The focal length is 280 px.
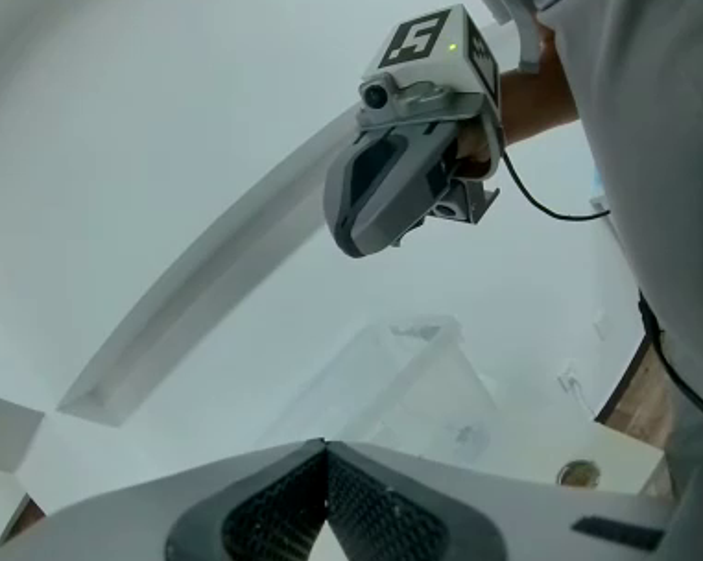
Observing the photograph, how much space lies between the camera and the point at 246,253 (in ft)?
2.280

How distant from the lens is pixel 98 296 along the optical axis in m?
0.482

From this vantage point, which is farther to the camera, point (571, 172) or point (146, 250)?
point (571, 172)

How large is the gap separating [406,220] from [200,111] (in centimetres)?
65.5

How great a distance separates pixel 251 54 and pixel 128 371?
3.016 feet

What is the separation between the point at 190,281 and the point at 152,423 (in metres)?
0.425

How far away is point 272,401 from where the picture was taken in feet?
2.190

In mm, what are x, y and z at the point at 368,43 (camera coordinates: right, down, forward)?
(58, -647, 643)

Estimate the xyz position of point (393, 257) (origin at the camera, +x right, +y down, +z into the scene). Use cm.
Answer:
(11.4, -6.2, 74.8)

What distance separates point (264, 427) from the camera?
65.7 cm

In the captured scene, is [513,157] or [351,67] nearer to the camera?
[351,67]

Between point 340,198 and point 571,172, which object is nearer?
point 340,198

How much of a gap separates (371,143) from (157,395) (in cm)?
80.2

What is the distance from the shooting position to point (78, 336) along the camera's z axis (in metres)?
0.464

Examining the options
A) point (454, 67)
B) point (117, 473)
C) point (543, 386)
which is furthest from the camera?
point (543, 386)

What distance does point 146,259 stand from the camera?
1.666ft

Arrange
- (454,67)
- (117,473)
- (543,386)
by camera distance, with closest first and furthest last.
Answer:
(454,67)
(117,473)
(543,386)

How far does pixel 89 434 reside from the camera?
0.486m

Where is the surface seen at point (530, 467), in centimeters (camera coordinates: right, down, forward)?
(61.4, 61.0, 74.0)

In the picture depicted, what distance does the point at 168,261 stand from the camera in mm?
516

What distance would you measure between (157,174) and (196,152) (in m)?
0.102

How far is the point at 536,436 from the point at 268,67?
132.1 cm

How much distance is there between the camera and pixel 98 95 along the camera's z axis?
0.508 m
